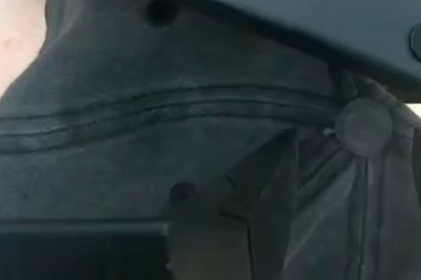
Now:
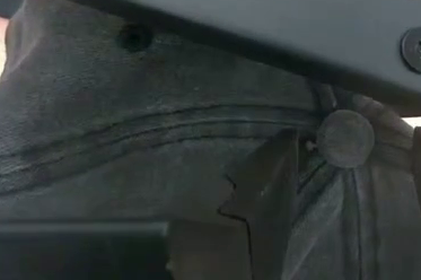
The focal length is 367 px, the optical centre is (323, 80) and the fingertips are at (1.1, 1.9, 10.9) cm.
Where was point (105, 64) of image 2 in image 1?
[133, 38]
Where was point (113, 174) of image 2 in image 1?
[141, 141]
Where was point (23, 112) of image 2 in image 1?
[61, 77]
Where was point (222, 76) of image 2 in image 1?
[245, 56]
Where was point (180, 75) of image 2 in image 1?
[203, 52]
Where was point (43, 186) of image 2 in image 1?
[78, 146]
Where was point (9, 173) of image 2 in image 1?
[49, 131]
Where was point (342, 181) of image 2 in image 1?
[355, 168]
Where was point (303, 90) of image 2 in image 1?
[323, 76]
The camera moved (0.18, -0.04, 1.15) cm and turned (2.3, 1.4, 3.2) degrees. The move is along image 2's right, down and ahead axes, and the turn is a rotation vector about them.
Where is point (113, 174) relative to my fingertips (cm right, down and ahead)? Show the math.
Same point in image 1: (141, 141)
Lens distortion: small, but the shift is too small to rely on once the turn is undone
Estimated depth: about 10.8 cm
Right of the camera = (x - centre x) * depth / focal length = (113 - 323) * 10.8 / 367 = -6.2 cm
Down from the camera = (y - centre y) * depth / focal length = (174 - 80) * 10.8 / 367 = 2.8 cm
From the fingertips = (right, down, depth) - fingertips = (-6.2, 2.8, 10.8) - (1.1, 1.9, 10.9) = (-7.3, 0.9, -0.1) cm
Between the fingers? no
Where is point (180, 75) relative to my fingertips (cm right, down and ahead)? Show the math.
Same point in image 1: (203, 52)
Lens distortion: small, but the shift is too small to rely on once the turn is undone
Estimated depth: about 11.4 cm
Right of the camera = (x - centre x) * depth / focal length = (180 - 323) * 11.4 / 367 = -4.4 cm
Down from the camera = (y - centre y) * depth / focal length = (75 - 80) * 11.4 / 367 = -0.2 cm
From the fingertips = (right, down, depth) - fingertips = (-4.4, -0.2, 11.4) - (1.1, 1.9, 10.9) = (-5.5, -2.1, 0.5) cm
Between the fingers? no
